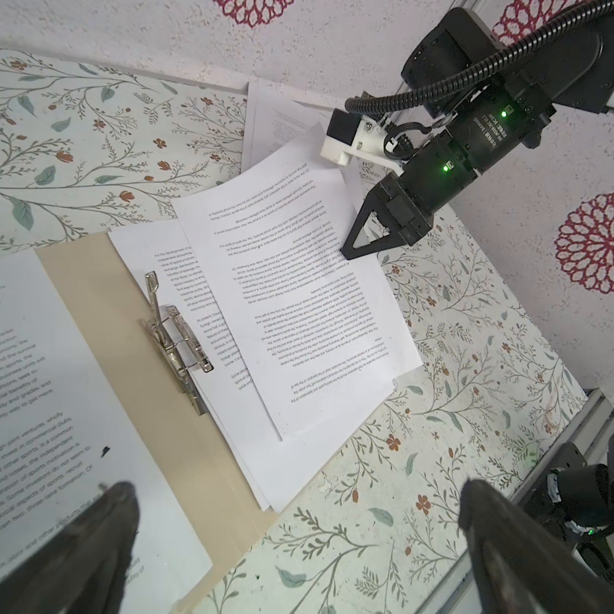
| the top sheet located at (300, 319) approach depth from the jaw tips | 11.9 in. |
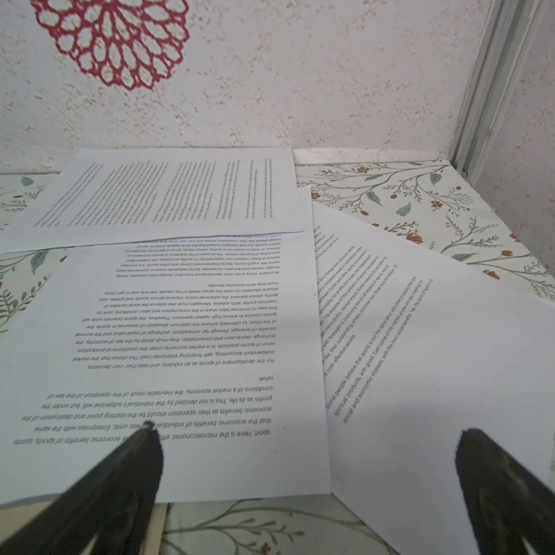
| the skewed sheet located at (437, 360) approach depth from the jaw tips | 4.1 in. |
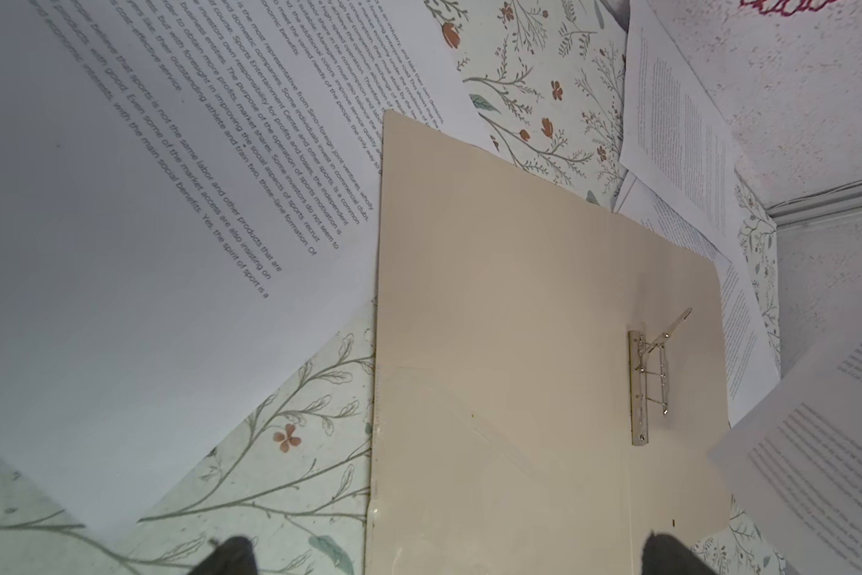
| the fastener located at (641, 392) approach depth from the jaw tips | 10.3 in. |
